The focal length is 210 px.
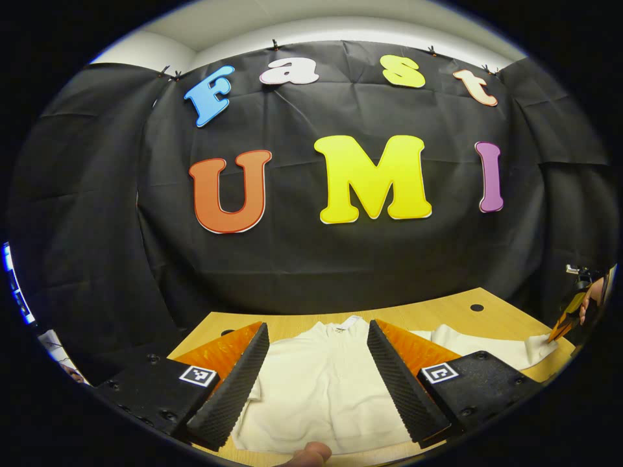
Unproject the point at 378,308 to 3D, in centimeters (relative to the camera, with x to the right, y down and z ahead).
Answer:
(23.0, 29.4, 64.7)

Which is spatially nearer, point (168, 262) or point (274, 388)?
point (274, 388)

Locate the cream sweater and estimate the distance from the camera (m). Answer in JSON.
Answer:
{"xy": [322, 383], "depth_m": 0.318}

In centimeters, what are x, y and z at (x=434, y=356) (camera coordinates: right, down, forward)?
(6.3, 7.2, 7.5)

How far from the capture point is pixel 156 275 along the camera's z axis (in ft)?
2.145

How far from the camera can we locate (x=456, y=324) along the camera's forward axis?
458 millimetres

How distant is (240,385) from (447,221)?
70.6 centimetres

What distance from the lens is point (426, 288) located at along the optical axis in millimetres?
626

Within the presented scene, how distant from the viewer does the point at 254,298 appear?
0.665m

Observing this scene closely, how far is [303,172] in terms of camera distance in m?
0.599

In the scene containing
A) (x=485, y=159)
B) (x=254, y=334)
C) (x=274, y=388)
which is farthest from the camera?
(x=485, y=159)

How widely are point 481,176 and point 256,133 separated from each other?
814 millimetres

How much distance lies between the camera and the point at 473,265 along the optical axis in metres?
0.597

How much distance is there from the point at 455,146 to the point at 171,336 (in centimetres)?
143.1

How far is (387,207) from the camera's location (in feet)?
1.922

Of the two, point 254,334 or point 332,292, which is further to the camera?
point 332,292

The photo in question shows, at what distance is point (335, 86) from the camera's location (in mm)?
557

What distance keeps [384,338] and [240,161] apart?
2.207 feet
